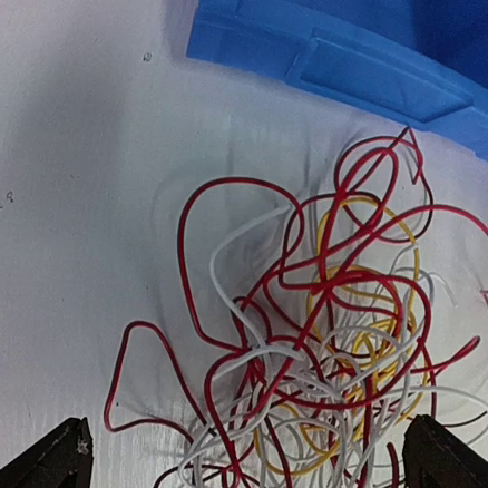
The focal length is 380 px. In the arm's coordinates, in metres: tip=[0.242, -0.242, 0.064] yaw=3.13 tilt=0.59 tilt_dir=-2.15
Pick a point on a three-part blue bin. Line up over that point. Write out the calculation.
Three-part blue bin: pixel (484, 67)
Where the gripper would land: (199, 383)
Error right in the picture: about 0.128 m
Error up in the picture: about 0.147 m
Picture right, in the arm's axes = (cos(yaw), sin(yaw)) = (cos(3.13), sin(3.13)) = (-1.000, 0.012)
Picture up, in the arm's axes = (-sin(yaw), cos(yaw)) = (-0.012, -1.000)
Move = error right * picture right + error up * picture up = 0.128 * (-1.000, 0.012) + 0.147 * (-0.012, -1.000) = (-0.130, -0.145) m
Goal = tip + move = (0.242, -0.242) + (-0.130, -0.145) = (0.112, -0.387) m
Length of the move = sqrt((-0.130)^2 + (-0.145)^2) = 0.195 m
Lined up before moving (within 0.02 m)? 0.195 >= 0.02, so no
